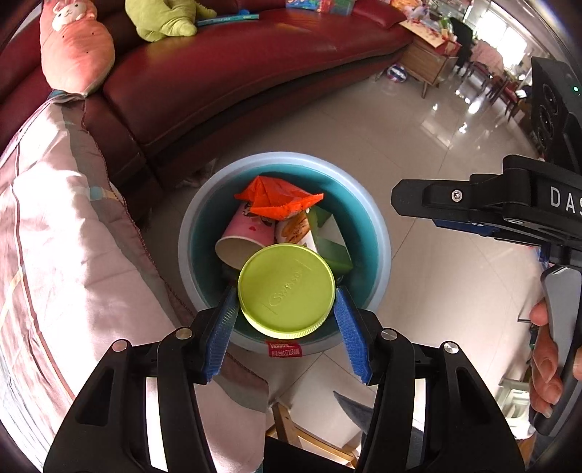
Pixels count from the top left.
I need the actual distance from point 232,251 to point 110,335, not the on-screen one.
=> 7.2 in
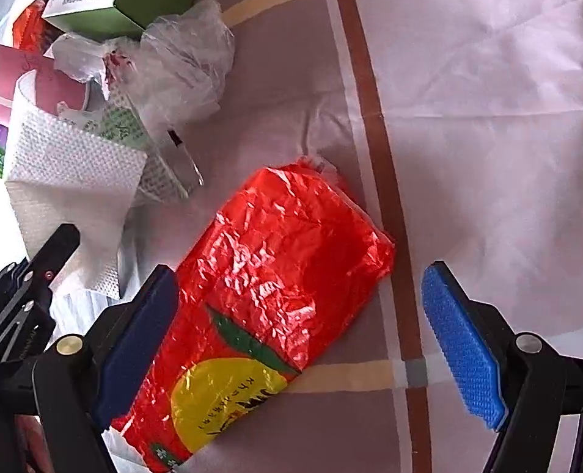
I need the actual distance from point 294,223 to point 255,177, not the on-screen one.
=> 1.1 in
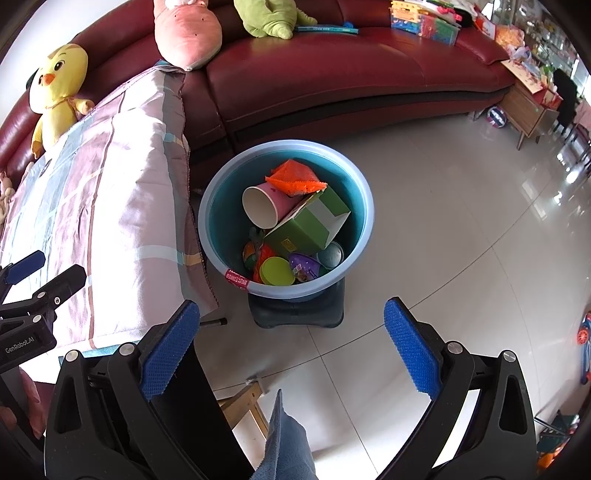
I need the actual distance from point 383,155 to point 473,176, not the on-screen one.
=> 19.2 in
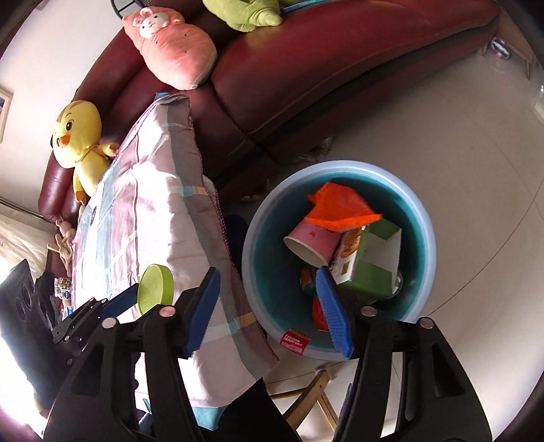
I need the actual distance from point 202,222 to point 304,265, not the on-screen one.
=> 8.3 in
